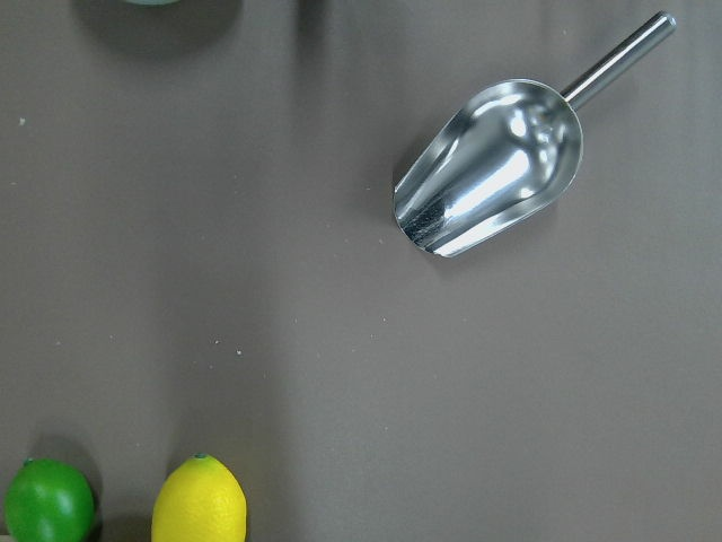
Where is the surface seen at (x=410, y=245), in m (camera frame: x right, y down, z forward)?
(0.038, -0.019, 0.420)

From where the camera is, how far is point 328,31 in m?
0.42

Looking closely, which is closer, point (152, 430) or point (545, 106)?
point (545, 106)

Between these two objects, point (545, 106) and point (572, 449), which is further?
point (572, 449)

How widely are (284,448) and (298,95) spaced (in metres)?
0.28

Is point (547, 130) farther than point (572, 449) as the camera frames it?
No

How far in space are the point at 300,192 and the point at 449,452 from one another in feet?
0.79

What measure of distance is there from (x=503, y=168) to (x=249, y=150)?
0.650 feet

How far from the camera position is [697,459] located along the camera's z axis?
43.0 cm

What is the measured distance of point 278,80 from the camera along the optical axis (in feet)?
1.36

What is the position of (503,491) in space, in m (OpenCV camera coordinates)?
(0.115, 0.181, 0.425)

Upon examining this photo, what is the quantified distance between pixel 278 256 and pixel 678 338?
0.34 metres

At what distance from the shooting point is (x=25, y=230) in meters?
0.41

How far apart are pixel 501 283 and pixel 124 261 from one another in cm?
30.1

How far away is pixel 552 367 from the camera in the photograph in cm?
42.5

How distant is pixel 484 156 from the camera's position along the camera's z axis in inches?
15.49

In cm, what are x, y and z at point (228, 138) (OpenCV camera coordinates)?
(-10.6, -10.4, 41.4)

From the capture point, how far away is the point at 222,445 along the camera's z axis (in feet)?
1.36

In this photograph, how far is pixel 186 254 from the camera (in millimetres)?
413

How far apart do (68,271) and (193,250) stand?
9.9cm

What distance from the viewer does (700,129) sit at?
428 millimetres
